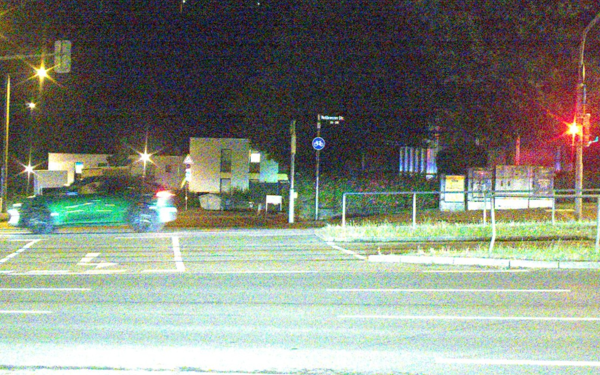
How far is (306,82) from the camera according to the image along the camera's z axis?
5909 centimetres

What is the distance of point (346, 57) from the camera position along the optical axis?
57716 mm

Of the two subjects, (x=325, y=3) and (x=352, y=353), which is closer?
(x=352, y=353)

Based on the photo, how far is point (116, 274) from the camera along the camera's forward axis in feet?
77.0

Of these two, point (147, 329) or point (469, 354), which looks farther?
point (147, 329)

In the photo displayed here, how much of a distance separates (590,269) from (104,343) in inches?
424

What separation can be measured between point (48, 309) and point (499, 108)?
35.5 m

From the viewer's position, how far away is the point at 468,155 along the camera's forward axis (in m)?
61.5

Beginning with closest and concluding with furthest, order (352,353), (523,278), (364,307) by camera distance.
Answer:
1. (352,353)
2. (364,307)
3. (523,278)

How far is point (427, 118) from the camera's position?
58715 millimetres

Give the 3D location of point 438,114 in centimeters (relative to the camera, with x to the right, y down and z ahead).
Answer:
(500, -263, 5872)

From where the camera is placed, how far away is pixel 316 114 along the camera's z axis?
58905 millimetres

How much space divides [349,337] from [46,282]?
23.9 ft

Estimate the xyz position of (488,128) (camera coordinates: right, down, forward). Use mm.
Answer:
(5975, -1859, 51423)

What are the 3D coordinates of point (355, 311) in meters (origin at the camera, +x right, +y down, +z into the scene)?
(0.61, 1.35, 17.84)

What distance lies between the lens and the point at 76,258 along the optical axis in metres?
27.8

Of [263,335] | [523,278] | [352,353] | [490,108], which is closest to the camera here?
[352,353]

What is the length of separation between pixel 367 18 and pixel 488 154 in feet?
24.0

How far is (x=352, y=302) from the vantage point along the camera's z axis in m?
18.8

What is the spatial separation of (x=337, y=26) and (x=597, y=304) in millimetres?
40816

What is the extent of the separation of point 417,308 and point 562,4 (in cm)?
3671

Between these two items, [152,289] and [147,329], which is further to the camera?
[152,289]

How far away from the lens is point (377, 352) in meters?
14.3
